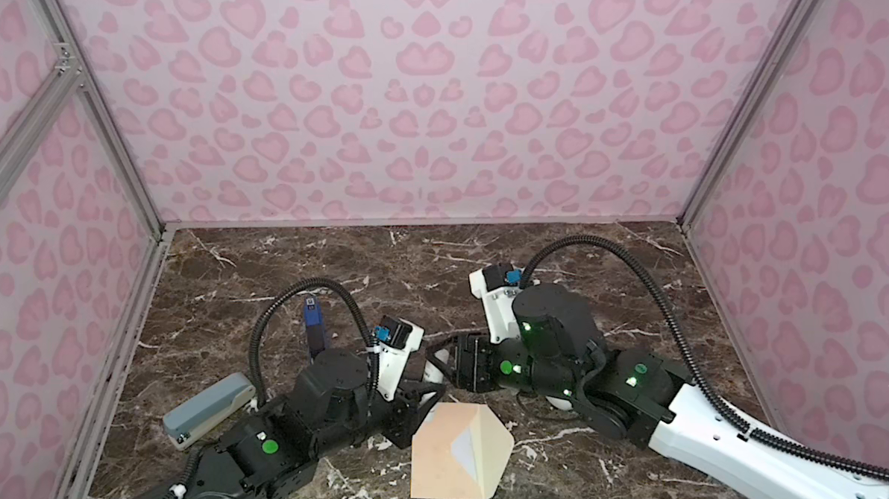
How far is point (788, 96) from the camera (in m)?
0.960
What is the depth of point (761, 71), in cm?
97.6
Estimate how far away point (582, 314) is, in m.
0.530
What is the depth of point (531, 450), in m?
0.904
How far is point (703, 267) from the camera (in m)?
1.209
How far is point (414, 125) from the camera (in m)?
1.086
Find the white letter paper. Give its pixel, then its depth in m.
(461, 447), 0.911 m
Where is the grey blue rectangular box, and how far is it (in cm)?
(181, 426), 87.6 cm
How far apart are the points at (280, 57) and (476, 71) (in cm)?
35.1
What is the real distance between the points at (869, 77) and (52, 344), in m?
1.323
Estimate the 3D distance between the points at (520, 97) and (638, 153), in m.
0.289
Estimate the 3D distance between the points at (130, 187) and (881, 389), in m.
1.328
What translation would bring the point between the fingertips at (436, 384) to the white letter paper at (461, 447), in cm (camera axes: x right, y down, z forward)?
5.4, 13.9, 17.8
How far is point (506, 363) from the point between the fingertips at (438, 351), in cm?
12.5
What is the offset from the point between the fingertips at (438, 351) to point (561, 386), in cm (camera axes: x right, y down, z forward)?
11.2, 1.3, -15.7
